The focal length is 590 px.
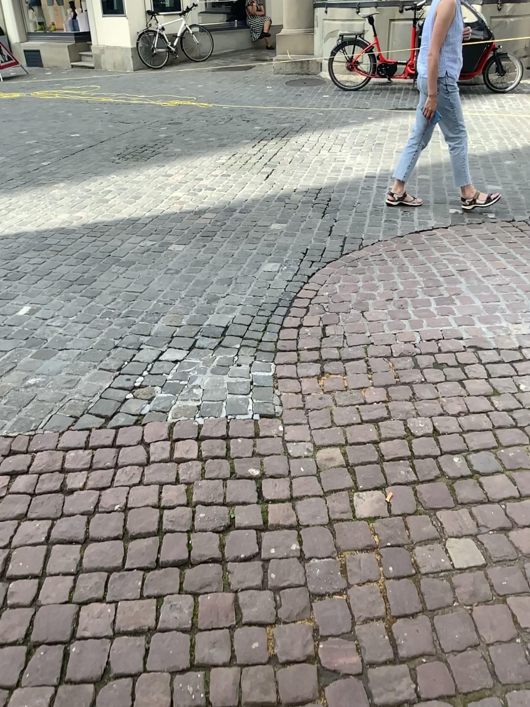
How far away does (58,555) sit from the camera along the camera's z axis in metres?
1.77

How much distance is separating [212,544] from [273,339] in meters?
1.22

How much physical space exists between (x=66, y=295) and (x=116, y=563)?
1.91 metres

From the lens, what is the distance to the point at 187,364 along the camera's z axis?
8.65 ft

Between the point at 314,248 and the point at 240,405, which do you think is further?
the point at 314,248

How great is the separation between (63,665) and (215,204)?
357cm

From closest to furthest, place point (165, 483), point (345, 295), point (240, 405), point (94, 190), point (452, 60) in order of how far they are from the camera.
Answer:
1. point (165, 483)
2. point (240, 405)
3. point (345, 295)
4. point (452, 60)
5. point (94, 190)

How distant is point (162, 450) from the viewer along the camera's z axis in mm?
2164

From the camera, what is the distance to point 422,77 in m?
3.98

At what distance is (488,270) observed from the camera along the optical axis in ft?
10.8

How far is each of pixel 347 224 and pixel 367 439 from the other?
2.27 m

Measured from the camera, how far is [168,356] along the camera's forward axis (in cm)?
270

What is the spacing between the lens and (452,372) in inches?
97.2

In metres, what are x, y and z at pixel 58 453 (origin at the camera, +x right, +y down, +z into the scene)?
(-0.76, 0.40, 2.17)

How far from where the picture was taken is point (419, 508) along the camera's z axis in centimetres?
186

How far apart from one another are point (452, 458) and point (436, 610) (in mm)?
599

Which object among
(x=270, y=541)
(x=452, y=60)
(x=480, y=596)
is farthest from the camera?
(x=452, y=60)

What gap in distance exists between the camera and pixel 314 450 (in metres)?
2.14

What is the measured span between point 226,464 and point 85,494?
488mm

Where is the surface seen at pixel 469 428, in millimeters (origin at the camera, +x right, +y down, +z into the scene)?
(754, 302, 2156)

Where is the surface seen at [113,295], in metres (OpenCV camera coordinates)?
(-0.83, -0.28, 3.26)

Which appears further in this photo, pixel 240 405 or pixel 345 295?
pixel 345 295
